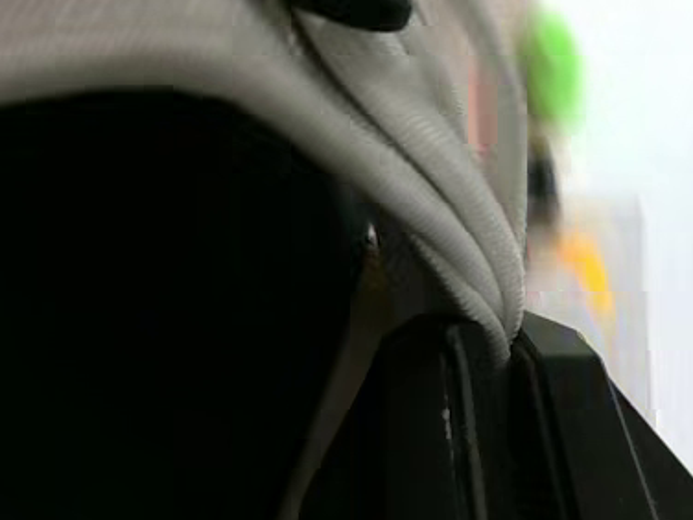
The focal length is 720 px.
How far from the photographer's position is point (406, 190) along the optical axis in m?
0.070

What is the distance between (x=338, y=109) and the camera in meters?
0.068

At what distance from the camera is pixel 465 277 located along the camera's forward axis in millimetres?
75

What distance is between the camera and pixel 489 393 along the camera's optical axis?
0.227ft

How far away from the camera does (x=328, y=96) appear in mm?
68

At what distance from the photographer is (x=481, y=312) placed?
2.95 inches

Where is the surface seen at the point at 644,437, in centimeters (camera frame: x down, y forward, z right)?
(1.7, 6.6, 2.8)

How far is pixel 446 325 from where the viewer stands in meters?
0.072

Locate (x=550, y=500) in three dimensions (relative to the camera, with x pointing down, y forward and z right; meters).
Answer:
(0.021, 0.061, 0.018)

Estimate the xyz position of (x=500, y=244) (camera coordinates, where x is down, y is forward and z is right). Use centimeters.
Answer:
(-0.2, 7.6, 1.6)

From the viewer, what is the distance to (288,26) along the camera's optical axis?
6.8 cm

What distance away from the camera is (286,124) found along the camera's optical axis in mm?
67
